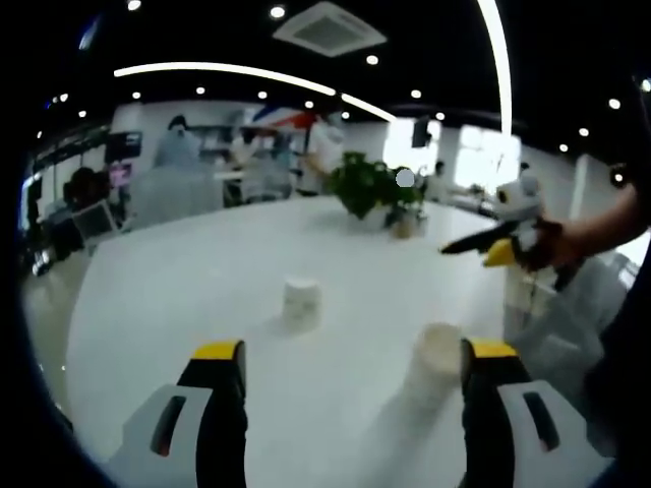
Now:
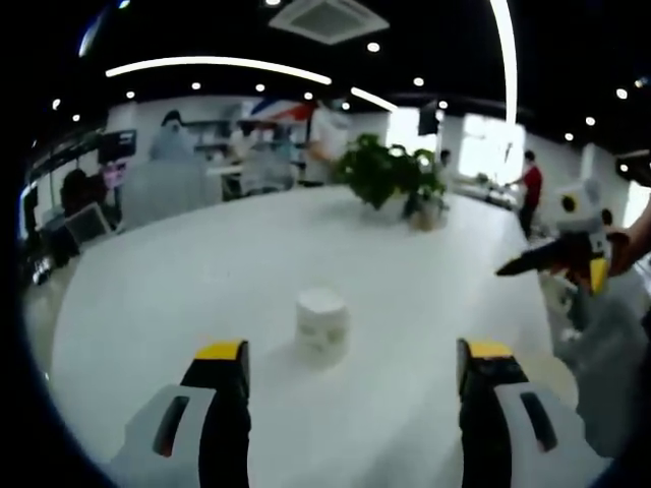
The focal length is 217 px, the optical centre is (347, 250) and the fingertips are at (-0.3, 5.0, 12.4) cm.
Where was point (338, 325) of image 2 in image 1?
[311, 299]
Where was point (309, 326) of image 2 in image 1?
[291, 299]
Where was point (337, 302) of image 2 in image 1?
[313, 282]
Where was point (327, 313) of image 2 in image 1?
[304, 288]
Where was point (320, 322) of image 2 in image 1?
[299, 295]
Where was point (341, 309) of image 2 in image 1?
[315, 286]
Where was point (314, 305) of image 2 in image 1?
[296, 283]
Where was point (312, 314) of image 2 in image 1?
[294, 289]
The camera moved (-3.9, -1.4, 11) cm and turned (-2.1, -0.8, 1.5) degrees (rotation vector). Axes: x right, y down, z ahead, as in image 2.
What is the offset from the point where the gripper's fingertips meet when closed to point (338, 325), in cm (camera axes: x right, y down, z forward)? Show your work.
Match in image 1: (311, 299)
Lens distortion: small
With the camera's turn undone = (311, 299) rotated by (2.1, 0.8, -1.5) degrees = (316, 291)
Shift in y = 291 - 325 = -34 px
Pixels from centre = 291 - 250 = 41 px
Depth = (focal length × move down - pixels from centre × move ahead) / shift = (217 × (-1.4) - 41 × 11) / (-34) = (-303.8 - 451) / (-34) = -754.8 / (-34) = 22.2 cm
Right of the camera ≈ -1.0 cm
Down from the camera ≈ 8.1 cm
From the fingertips = (right, down, depth) - fingertips = (-1.0, 8.1, 22.2) - (-0.3, 5.0, 12.4) = (-0.7, 3.1, 9.8) cm
If I closed now, would that point be between the fingertips? no
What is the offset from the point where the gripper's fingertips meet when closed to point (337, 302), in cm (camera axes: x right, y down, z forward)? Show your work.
Match in image 1: (313, 282)
Lens distortion: small
With the camera's turn undone = (313, 282) rotated by (2.1, 0.8, -1.5) degrees = (317, 275)
Shift in y = 275 - 302 = -27 px
Pixels from centre = 275 - 250 = 25 px
Depth = (focal length × move down - pixels from centre × move ahead) / shift = (217 × (-1.4) - 25 × 11) / (-27) = (-303.8 - 275) / (-27) = -578.8 / (-27) = 21.4 cm
Right of the camera ≈ -1.0 cm
Down from the camera ≈ 5.3 cm
From the fingertips = (right, down, depth) - fingertips = (-1.0, 5.3, 21.4) - (-0.3, 5.0, 12.4) = (-0.7, 0.3, 9.0) cm
If I closed now, would that point be between the fingertips? no
